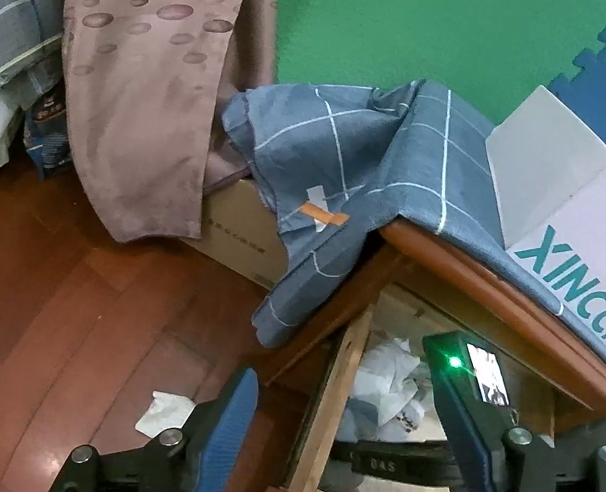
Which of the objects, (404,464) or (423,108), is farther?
(423,108)

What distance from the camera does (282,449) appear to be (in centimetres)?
50.1

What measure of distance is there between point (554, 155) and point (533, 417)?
41.6 cm

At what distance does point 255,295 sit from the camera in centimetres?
67.4

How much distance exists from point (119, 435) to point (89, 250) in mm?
367

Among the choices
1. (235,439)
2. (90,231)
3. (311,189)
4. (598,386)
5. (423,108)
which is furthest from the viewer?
(90,231)

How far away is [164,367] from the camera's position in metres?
0.52

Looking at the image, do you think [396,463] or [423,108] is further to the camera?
[423,108]

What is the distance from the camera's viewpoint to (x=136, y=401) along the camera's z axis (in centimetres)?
46.3

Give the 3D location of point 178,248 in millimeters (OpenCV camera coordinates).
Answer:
(-265, 0, 668)

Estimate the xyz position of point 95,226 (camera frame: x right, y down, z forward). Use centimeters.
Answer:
(-45.4, -5.5, 61.7)

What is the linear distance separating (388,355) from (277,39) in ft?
1.86

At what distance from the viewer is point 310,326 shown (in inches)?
14.68

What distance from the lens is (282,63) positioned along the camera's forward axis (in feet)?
1.83

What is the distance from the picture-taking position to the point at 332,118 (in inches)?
17.49

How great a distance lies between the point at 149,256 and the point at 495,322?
0.62 meters

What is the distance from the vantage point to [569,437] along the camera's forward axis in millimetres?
377

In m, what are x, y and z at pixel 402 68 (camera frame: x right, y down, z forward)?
(0.161, -0.315, 0.500)

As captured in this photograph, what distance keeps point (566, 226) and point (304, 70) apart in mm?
521

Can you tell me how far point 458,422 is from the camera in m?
0.08

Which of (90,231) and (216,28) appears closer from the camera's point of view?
(216,28)

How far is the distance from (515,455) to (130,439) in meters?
0.56

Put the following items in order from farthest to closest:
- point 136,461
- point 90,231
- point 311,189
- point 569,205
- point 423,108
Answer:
point 90,231 → point 311,189 → point 423,108 → point 569,205 → point 136,461
